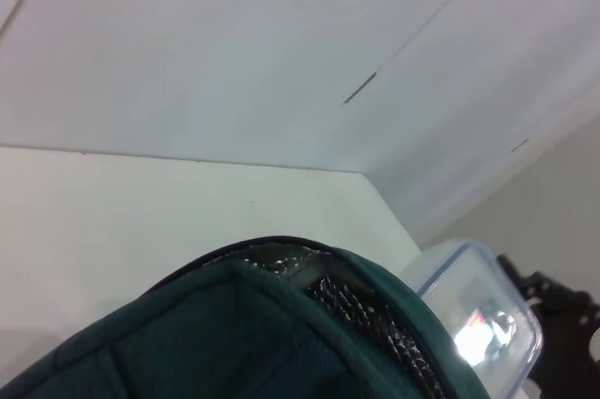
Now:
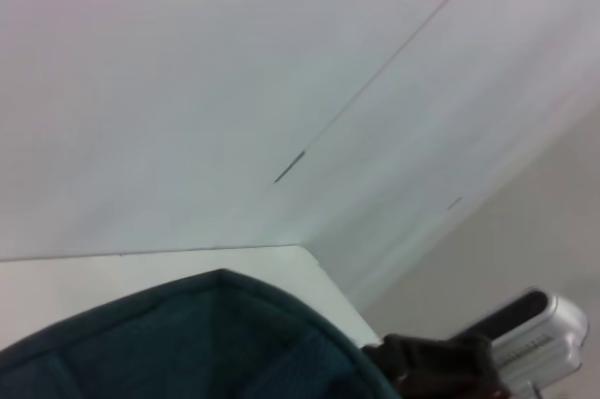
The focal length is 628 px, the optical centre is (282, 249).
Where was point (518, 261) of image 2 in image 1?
[579, 209]
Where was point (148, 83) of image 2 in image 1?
out of view
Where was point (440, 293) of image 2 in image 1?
[494, 238]
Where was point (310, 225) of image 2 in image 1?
[373, 154]
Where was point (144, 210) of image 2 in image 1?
[223, 120]
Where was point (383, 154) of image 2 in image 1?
[452, 83]
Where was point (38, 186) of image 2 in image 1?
[137, 85]
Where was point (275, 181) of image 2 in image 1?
[345, 102]
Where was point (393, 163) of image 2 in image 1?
[461, 95]
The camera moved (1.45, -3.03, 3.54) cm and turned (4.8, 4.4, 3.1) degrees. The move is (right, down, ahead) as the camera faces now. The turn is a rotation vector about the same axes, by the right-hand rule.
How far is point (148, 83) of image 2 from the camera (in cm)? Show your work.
Same point in image 1: out of view, so can't triangulate
Depth by eye ≈ 37.7 cm
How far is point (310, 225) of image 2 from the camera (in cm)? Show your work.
Same point in image 1: (373, 154)
Lens distortion: small
Without the rotation = (373, 154) rotated by (-4.8, -4.4, -3.1) degrees = (320, 204)
Disparity in y = 204 − 225 = -21 px
Pixels from centre = 204 − 249 = -45 px
Depth = (focal length × move down − pixels from centre × move ahead) ÷ disparity = (628 × (-3.03) − (-45) × 3.54) ÷ (-21) = (-1902.84 − (-159.3)) ÷ (-21) = -1743.54 ÷ (-21) = 83.0 cm
